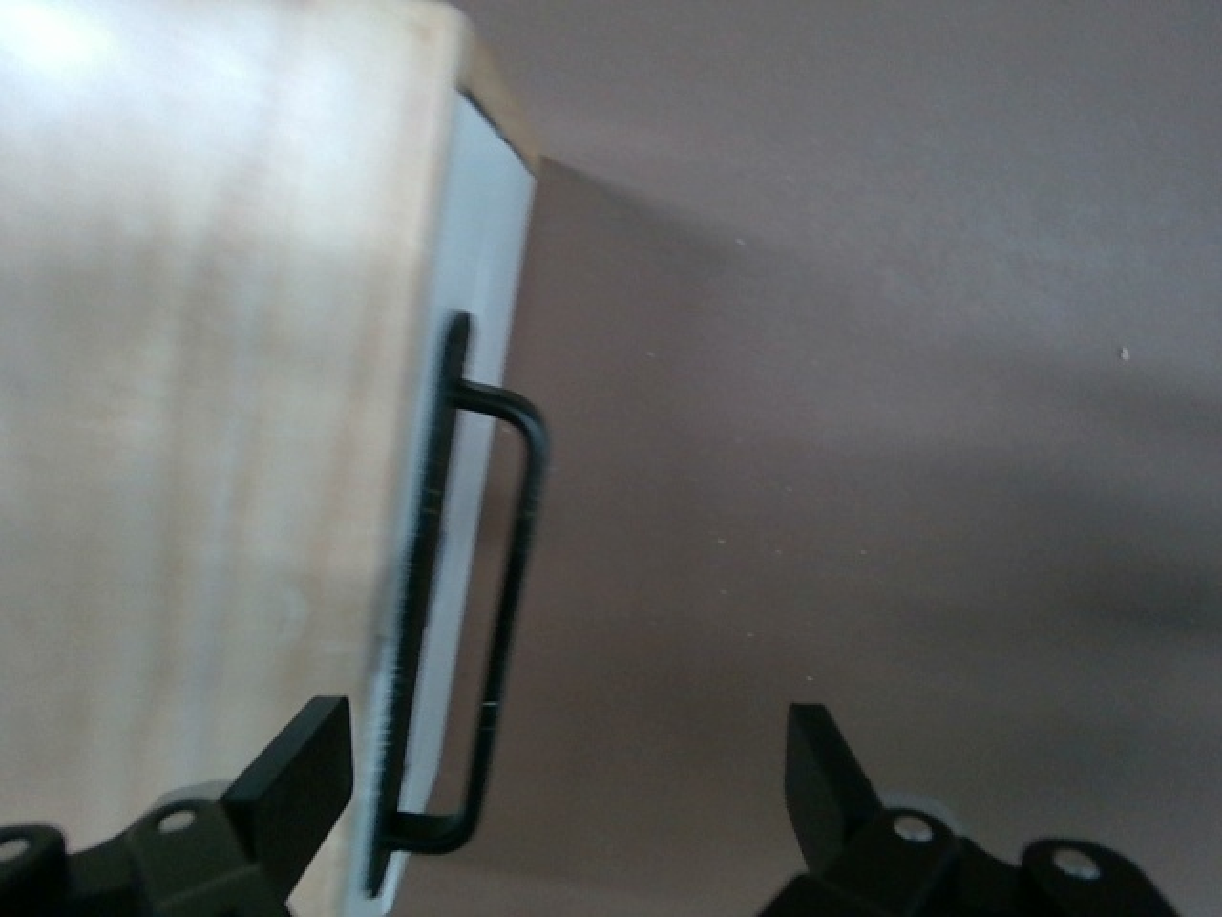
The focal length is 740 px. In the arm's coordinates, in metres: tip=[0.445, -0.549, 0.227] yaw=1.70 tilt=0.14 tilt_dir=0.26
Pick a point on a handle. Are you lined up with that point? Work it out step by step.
Handle: pixel (417, 831)
Spot straight below the gripper: (588, 484)
Gap right in the picture: about -0.052 m
Gap up in the picture: about -0.064 m
Picture right, in the arm's axes = (cos(yaw), sin(yaw)) = (cos(1.70), sin(1.70)) = (-0.129, 0.992)
Picture up, in the arm's axes = (-sin(yaw), cos(yaw)) = (-0.992, -0.129)
Move = gap right * picture right + gap up * picture up = -0.052 * (-0.129, 0.992) + (-0.064) * (-0.992, -0.129) = (0.070, -0.043) m
Target = tip + move = (0.445, -0.549) + (0.070, -0.043) = (0.515, -0.592) m
Distance to move = sqrt(0.070^2 + (-0.043)^2) = 0.082 m
Lined up (within 0.02 m)? 0.082 >= 0.02, so no
